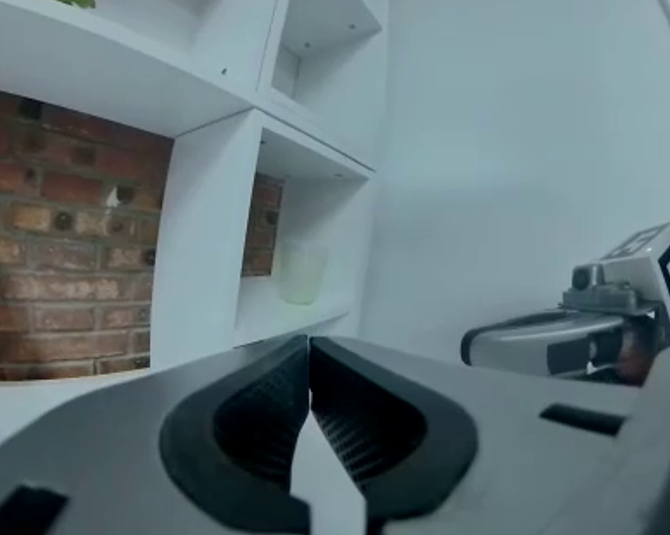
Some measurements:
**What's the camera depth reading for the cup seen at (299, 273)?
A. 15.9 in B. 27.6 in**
A. 15.9 in

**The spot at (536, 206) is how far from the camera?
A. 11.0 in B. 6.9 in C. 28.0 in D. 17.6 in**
D. 17.6 in

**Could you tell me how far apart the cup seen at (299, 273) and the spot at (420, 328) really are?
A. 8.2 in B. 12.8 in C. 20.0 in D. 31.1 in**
B. 12.8 in

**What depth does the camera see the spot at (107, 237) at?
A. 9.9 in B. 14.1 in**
B. 14.1 in

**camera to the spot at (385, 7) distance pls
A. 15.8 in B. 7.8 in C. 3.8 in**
A. 15.8 in

